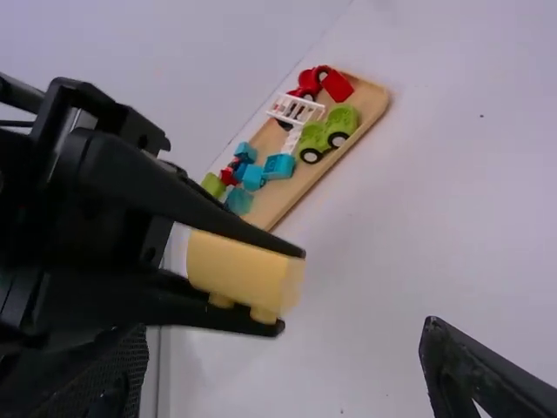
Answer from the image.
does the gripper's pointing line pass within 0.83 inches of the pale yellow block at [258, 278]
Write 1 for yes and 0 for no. 1
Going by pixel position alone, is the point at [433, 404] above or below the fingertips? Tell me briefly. In the image, the point at [433, 404] is below the fingertips.
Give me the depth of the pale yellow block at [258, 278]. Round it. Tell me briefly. The z-distance from the camera to the pale yellow block at [258, 278] is 4 inches.
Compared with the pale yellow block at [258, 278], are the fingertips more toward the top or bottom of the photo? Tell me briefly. The fingertips are nearer the bottom of the photo than the pale yellow block at [258, 278].
